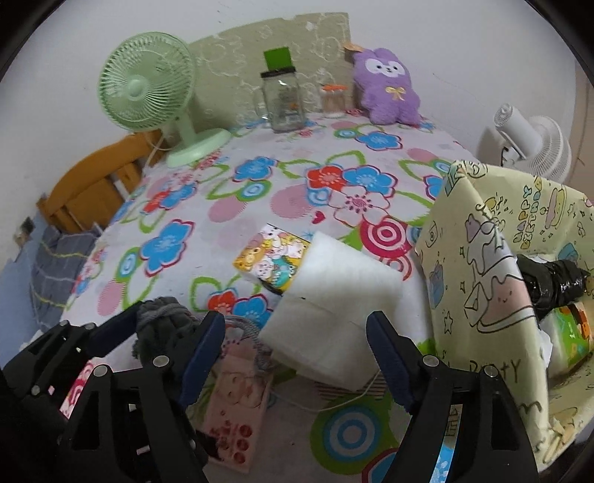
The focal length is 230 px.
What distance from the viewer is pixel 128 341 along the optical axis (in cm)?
17.7

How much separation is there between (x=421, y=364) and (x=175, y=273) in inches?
9.29

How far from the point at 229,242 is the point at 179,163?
331mm

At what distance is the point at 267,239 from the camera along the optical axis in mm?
197

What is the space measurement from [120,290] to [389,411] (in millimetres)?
308

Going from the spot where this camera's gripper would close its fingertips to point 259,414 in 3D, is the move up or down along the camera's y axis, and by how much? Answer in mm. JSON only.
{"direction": "down", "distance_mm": 65}

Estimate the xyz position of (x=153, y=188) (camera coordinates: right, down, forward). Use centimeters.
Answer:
(-29.2, -13.8, 39.4)

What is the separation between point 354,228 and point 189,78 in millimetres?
390

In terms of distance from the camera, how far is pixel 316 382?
137 millimetres

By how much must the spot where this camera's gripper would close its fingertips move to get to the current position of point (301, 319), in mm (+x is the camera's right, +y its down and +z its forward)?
(3, 1, 1)

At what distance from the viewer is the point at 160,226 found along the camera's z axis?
0.956 ft

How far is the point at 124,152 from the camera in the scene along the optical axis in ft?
1.692

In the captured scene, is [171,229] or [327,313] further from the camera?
[171,229]

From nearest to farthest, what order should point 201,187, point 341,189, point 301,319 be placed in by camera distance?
point 301,319, point 341,189, point 201,187

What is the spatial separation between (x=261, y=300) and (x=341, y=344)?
0.085 m

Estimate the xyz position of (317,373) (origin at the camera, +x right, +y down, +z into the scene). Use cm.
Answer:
(1.3, 6.8, 11.8)

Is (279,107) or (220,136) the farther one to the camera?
(220,136)

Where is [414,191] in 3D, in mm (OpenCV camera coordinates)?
(144, -76, 242)

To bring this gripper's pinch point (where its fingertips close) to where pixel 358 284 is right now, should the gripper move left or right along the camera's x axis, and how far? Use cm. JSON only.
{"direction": "right", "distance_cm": 3.9}

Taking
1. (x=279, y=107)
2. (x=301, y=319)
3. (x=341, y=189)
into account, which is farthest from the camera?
(x=279, y=107)

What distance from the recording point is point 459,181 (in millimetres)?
96

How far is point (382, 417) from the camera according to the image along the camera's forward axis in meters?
0.112

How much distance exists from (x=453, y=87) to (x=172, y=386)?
0.792 meters

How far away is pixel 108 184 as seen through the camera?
0.601m

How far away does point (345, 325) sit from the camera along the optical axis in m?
0.128

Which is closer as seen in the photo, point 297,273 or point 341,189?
point 297,273

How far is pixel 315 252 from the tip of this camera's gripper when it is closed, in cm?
4.5
